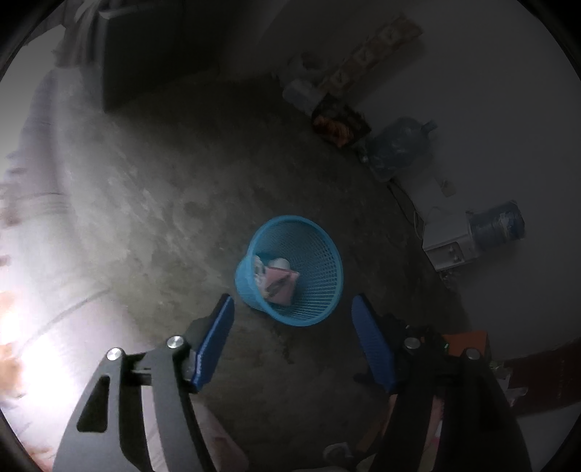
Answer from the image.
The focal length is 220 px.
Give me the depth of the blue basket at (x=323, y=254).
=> about 59.2 centimetres
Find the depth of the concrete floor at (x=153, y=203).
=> about 55.9 centimetres
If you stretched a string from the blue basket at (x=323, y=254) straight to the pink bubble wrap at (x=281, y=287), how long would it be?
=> about 15.0 centimetres
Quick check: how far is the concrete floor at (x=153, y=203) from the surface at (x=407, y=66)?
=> about 141.8 centimetres
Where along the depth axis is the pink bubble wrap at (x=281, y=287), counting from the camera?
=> about 62.6 centimetres
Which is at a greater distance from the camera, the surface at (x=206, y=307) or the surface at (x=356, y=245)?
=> the surface at (x=356, y=245)
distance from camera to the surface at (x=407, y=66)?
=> about 84.6 centimetres
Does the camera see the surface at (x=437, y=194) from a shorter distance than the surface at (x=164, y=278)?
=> no
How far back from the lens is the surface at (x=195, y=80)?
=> about 73.7 centimetres
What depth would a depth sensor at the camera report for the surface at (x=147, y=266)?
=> about 51.2 centimetres
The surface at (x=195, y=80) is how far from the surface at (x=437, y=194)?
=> about 157.3 centimetres
